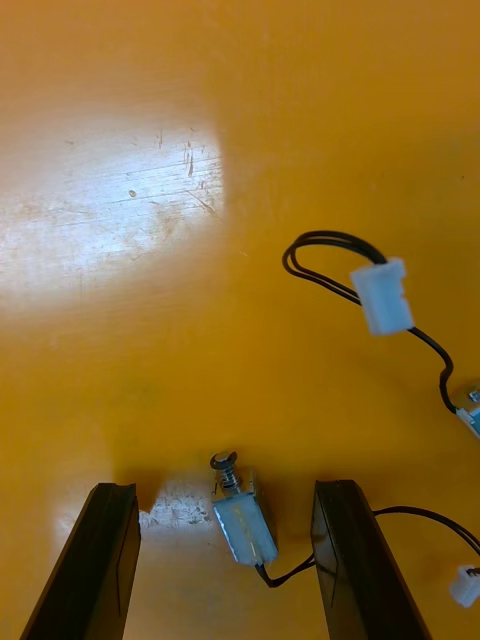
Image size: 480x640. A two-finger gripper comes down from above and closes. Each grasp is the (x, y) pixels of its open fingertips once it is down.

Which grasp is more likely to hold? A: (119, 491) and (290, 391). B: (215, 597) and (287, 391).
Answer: B

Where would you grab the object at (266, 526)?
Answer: [[182, 514], [307, 483]]

